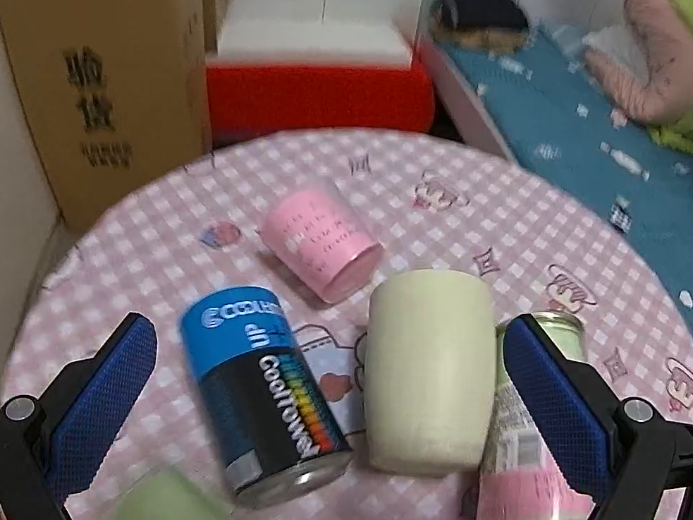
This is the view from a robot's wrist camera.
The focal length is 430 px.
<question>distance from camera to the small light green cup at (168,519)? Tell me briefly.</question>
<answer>Measured from the camera, the small light green cup at (168,519) is 14.4 centimeters away.</answer>
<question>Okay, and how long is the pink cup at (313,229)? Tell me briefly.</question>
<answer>Measured end to end, the pink cup at (313,229) is approximately 8.1 centimeters.</answer>
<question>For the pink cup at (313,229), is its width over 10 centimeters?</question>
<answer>No</answer>
